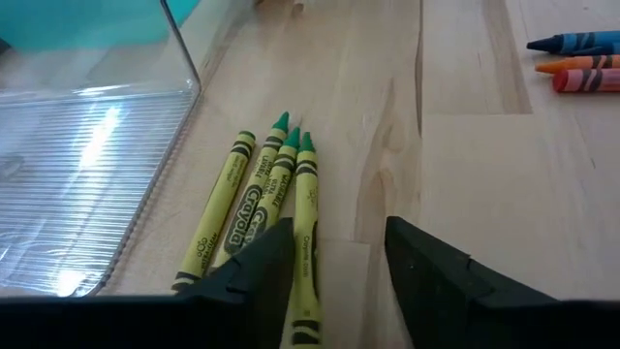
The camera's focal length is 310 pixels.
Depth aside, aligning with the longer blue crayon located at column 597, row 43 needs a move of four inches right and three inches up.
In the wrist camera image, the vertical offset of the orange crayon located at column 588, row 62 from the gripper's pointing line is two inches up.
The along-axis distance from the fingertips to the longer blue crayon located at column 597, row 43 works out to two inches.
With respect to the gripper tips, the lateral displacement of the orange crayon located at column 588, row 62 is four inches right.
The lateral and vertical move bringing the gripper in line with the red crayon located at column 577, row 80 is four inches right and two inches up.
